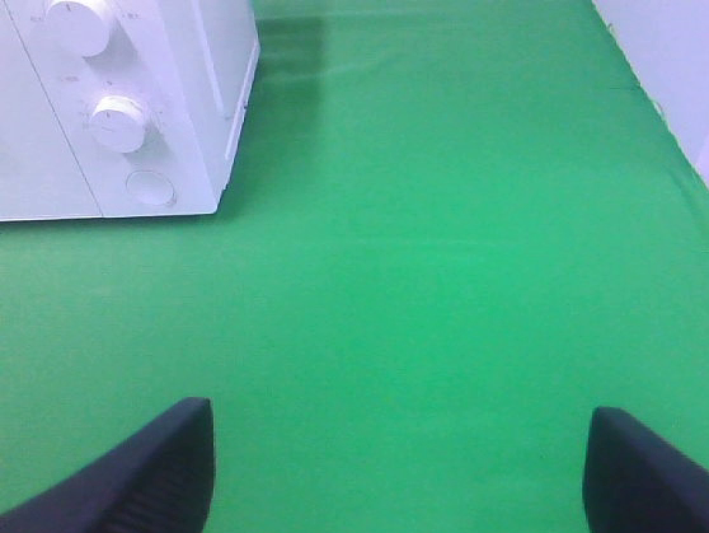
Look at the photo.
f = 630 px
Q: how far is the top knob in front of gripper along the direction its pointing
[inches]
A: about 12.8 inches
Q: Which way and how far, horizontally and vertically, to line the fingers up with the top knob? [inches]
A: 7.6 inches to the left, 3.2 inches up
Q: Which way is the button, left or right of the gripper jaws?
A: left
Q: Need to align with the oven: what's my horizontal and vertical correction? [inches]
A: 5.9 inches to the left, 1.8 inches up
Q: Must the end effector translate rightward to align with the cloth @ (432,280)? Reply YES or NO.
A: YES
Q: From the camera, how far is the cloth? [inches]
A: about 19.0 inches
